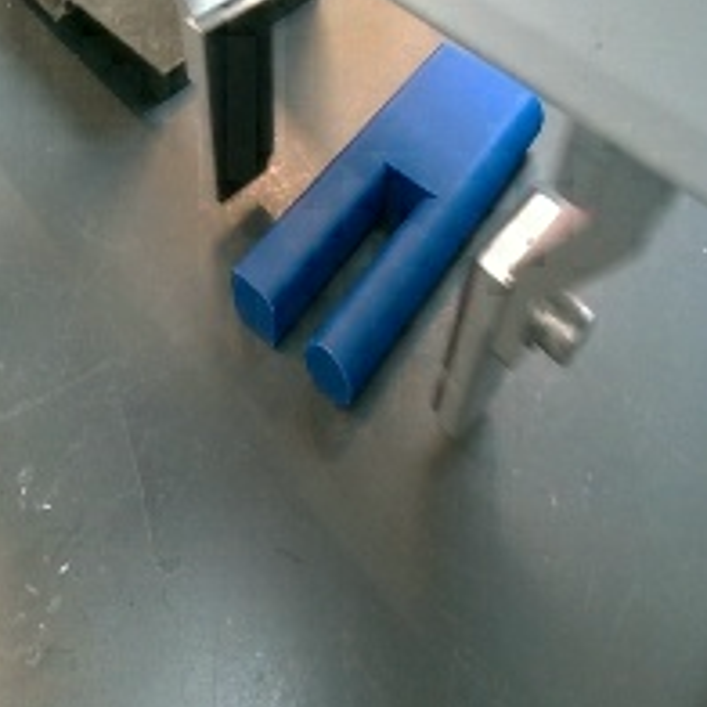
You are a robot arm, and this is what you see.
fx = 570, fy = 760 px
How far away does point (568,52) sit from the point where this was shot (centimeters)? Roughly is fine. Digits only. 7
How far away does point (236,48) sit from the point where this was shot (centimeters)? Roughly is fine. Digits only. 14
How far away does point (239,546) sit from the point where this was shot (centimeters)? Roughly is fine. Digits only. 12
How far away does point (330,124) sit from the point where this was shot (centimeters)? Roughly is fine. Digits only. 20
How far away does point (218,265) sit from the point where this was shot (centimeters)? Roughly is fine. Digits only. 16
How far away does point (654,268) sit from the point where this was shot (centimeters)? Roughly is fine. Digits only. 17
